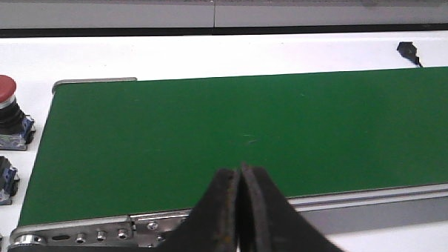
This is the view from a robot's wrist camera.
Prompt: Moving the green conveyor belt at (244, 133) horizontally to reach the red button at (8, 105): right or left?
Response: Left

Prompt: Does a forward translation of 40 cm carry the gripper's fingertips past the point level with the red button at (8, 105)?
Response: Yep

